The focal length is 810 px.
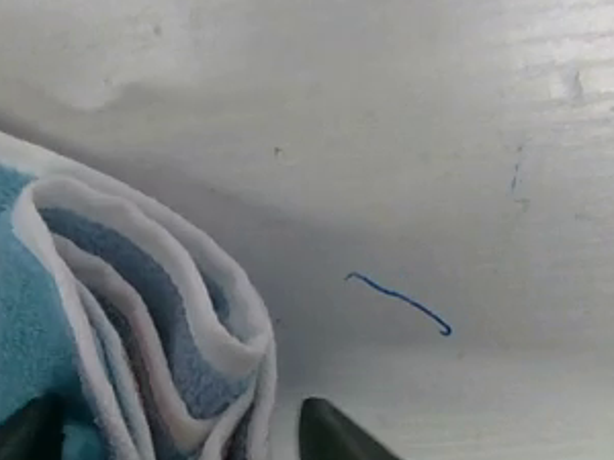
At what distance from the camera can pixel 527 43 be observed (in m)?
0.144

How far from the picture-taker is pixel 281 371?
0.568 ft

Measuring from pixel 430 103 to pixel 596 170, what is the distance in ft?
0.102

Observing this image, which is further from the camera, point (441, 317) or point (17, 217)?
point (441, 317)

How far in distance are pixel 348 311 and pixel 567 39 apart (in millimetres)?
63

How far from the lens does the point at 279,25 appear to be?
0.146m

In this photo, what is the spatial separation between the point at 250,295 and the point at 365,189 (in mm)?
30

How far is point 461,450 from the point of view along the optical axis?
6.96 inches

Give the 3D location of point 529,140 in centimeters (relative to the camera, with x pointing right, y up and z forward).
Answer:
(3.8, 1.5, 15.0)

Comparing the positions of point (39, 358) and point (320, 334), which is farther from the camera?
point (320, 334)

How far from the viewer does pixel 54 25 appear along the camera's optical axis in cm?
14.9

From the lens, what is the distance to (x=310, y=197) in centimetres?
15.8

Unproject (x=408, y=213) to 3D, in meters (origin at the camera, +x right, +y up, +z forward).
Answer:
(0.019, 0.003, 0.157)

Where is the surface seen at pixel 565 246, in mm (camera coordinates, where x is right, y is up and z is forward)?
(47, -3, 157)

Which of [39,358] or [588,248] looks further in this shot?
[588,248]

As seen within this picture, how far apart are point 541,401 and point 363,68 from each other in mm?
77

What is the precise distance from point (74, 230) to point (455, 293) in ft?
0.244

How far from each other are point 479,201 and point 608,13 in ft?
0.119

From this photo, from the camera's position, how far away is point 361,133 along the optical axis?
0.152 meters

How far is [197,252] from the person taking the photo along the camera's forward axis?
0.494ft

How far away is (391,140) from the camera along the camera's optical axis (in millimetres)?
152
